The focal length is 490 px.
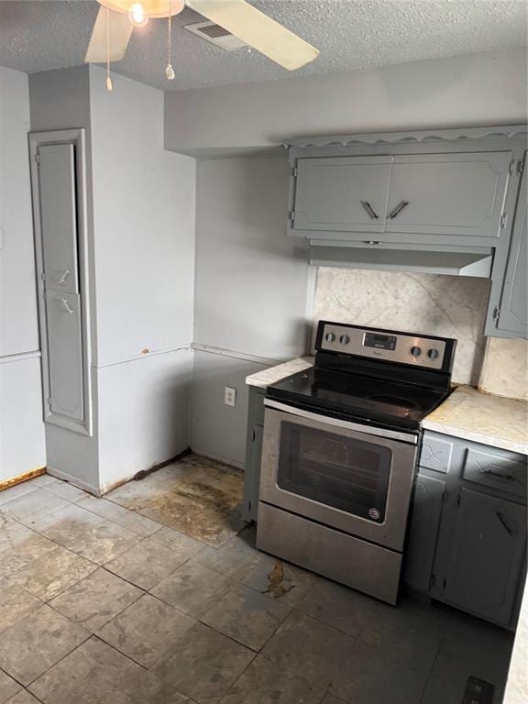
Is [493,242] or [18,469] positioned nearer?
[493,242]

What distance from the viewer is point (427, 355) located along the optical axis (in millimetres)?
2434

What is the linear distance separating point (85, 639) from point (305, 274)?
2046 mm

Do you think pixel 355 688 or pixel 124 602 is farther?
pixel 124 602

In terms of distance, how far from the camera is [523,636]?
948mm

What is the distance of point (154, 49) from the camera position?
215cm

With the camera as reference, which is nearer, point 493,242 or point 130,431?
point 493,242

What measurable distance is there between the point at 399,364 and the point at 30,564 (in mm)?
2037

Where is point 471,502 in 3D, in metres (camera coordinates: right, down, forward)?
(0.82, 0.60, 1.96)

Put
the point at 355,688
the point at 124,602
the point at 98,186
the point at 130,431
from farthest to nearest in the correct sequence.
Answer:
the point at 130,431
the point at 98,186
the point at 124,602
the point at 355,688

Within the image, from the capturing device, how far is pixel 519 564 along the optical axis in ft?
6.20

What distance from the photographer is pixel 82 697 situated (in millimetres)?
1696

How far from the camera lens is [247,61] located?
2.23 m

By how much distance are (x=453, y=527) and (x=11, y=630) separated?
1.82 meters

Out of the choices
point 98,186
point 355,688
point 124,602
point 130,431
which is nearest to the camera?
point 355,688

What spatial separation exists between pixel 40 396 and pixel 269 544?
1666mm

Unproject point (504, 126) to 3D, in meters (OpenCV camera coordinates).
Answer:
(0.94, -0.89, 1.94)

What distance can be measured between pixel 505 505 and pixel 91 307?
2.20 metres

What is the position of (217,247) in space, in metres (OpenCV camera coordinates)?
(-0.30, -0.67, 3.18)

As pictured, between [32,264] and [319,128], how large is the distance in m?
1.76

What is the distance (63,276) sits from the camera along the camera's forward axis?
2734 millimetres

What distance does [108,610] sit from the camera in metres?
2.08

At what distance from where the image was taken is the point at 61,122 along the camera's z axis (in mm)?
2586
